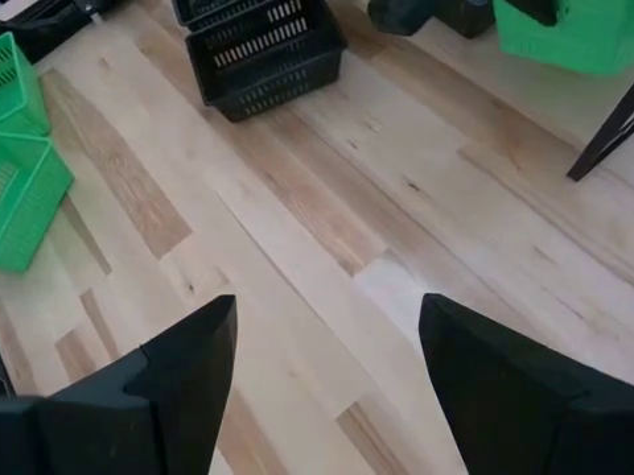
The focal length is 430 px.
Q1. I need to know which of the spot at pixel column 280, row 60 and the spot at pixel column 517, row 217 is farther from the camera.
A1. spot at pixel column 280, row 60

Q2. How far does the spot at pixel column 69, row 352 lie from the point of view of this shot (m)? A rough figure will do. Leave out the unit.
A2. 0.41

Q3. Let me know the depth of the spot at pixel column 299, row 86. In m, please. A rough figure will do. Leave out the unit.
A3. 0.46

Q4. does the spot at pixel column 320, row 60 exceed 0.2 metres in distance from the camera
(Y/N)
A4. Y

Q5. I'd like to know the distance between the spot at pixel column 517, row 217 and the spot at pixel column 299, row 86. In m, please. A rough figure will do. Leave out the unit.
A5. 0.25

